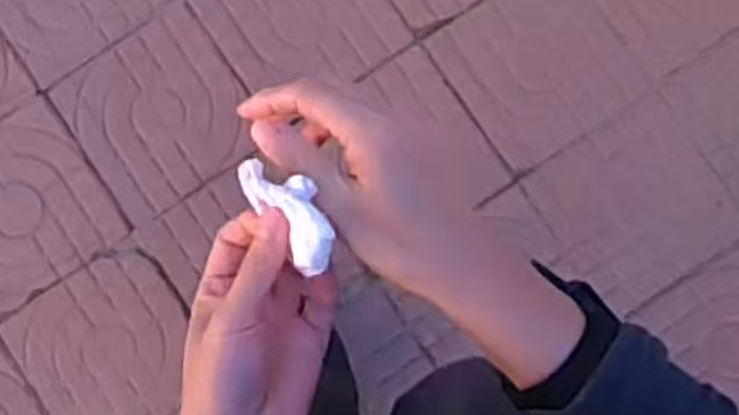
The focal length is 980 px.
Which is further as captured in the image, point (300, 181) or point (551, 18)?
point (551, 18)

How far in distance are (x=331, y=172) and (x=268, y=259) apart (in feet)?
0.16

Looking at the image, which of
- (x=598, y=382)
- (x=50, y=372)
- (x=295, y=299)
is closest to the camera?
(x=598, y=382)

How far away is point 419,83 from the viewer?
1.46 metres

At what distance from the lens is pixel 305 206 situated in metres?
0.43

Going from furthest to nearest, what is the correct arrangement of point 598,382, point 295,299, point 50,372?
point 50,372 > point 295,299 > point 598,382

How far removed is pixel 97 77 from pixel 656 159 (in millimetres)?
840

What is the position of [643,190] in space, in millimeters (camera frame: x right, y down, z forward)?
(398, -25, 1465)

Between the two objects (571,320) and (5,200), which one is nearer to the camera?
(571,320)

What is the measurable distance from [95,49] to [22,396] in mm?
530

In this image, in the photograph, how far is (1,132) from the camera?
1.43 m

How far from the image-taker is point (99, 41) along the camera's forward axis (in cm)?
145.4

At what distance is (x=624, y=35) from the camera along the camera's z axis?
1.49 meters

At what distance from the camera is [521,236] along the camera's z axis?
1.45 meters

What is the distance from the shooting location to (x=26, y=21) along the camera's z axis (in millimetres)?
1452

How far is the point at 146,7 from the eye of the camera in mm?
1462

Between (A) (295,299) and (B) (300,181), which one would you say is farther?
(A) (295,299)

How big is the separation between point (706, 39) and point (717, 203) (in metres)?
0.24

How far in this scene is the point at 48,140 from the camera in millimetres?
1432

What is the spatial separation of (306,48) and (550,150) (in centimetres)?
39.1

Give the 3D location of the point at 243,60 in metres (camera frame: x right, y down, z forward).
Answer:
(-0.190, -0.222, 1.465)

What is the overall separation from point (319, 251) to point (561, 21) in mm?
1141

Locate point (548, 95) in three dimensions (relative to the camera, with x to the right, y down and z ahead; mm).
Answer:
(264, -166, 1476)
